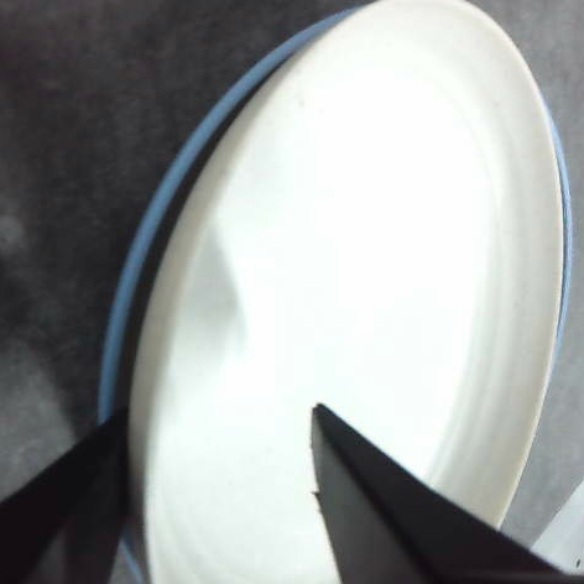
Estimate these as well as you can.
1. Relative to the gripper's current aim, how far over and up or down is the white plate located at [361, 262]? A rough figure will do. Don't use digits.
Right: four centimetres; up: one centimetre
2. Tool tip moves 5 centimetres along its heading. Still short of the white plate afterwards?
Yes
